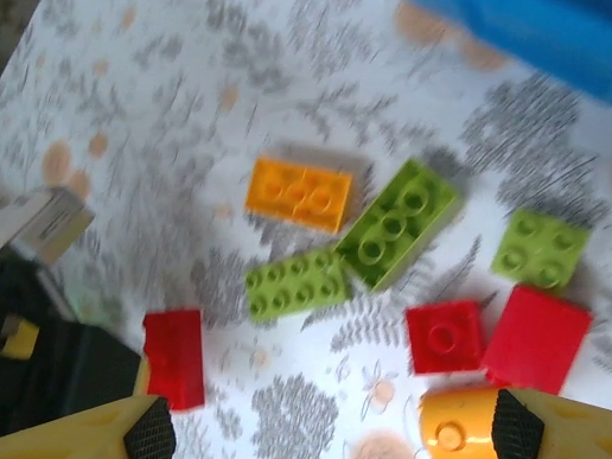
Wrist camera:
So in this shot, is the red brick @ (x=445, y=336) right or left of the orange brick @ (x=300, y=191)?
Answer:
Right
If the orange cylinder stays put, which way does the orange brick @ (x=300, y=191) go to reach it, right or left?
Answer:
Right
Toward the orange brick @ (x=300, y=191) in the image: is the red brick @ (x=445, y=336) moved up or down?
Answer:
Up
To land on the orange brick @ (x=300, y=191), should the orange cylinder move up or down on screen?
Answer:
Up
